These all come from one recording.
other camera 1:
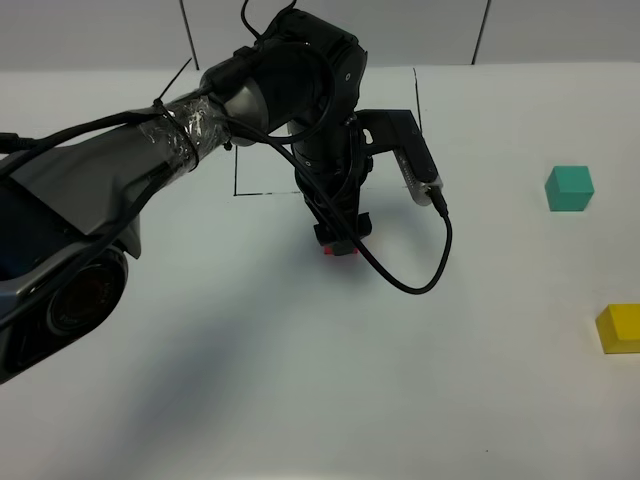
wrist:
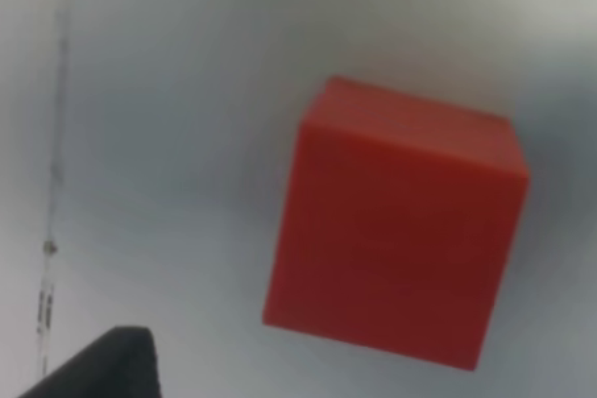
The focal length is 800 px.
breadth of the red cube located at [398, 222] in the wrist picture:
1.6 in.
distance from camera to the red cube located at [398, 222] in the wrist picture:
5.7 in.
